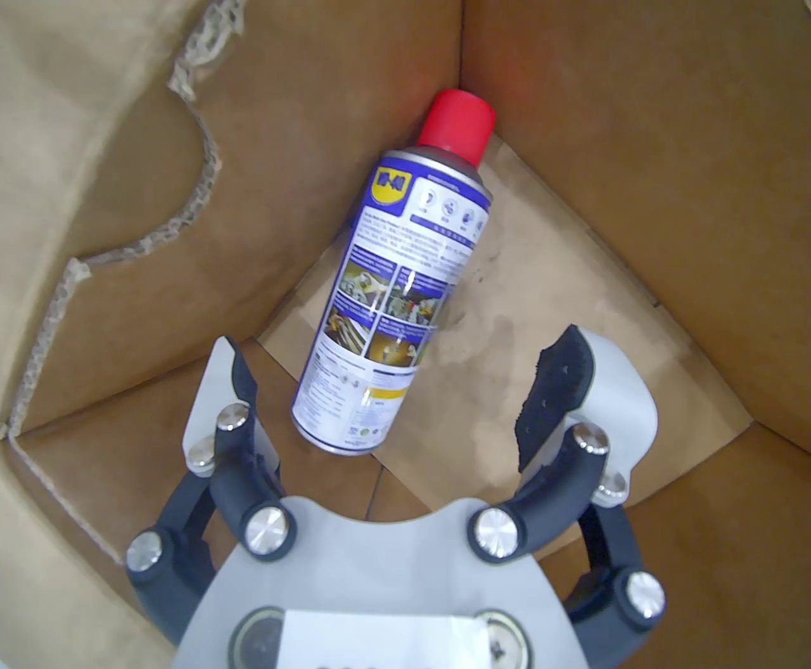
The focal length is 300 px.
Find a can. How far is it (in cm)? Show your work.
Location: (387, 297)
Edges: (318, 448), (474, 96)
Apparent size = √((474 − 318)² + (448 − 96)²) = 385 px
Physical size ≈ 19.8 cm
Distance = focal length × physical size ÷ apparent size = 300 × 19.8 ÷ 385 = 15.4 cm
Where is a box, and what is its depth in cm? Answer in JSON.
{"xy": [633, 158], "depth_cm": 10.0}
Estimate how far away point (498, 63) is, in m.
0.115
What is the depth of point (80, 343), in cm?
9.4
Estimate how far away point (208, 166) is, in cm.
8.2
